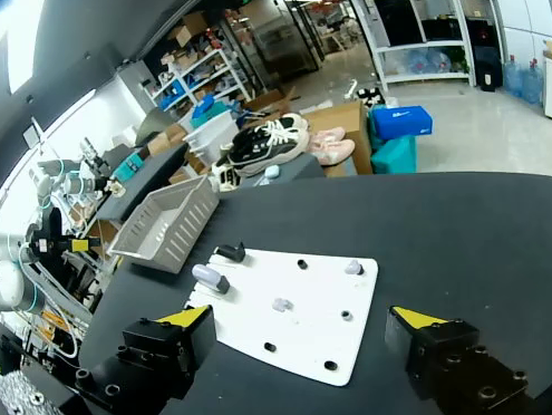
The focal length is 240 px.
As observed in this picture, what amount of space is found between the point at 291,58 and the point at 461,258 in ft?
18.073

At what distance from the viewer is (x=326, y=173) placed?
0.882 m

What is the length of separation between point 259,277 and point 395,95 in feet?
9.204

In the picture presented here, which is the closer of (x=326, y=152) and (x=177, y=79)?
(x=326, y=152)

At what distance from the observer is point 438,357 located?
0.049 metres

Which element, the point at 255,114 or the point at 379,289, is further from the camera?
the point at 255,114

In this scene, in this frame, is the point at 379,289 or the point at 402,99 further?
the point at 402,99

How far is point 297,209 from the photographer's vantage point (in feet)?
1.388

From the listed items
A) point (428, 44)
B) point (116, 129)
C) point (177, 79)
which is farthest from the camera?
point (116, 129)

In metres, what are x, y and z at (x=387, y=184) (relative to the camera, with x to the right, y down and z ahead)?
(0.184, -0.040, 0.359)

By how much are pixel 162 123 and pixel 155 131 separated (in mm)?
249

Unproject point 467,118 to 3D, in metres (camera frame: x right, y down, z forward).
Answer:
(1.661, -0.839, 1.465)

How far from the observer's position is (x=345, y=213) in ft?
1.181

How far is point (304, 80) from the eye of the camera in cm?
434.9

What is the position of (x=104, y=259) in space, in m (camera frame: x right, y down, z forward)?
(-2.263, 0.615, 2.418)

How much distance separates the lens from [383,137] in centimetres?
117.0

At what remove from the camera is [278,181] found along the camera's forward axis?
773mm

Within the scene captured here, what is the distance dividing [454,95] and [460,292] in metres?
2.702

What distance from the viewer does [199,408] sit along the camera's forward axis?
229mm

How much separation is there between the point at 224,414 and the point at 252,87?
3846mm

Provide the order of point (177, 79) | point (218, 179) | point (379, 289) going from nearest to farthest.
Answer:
point (379, 289)
point (218, 179)
point (177, 79)

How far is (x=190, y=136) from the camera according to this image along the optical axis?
1778mm

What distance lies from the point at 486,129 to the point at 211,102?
2830mm
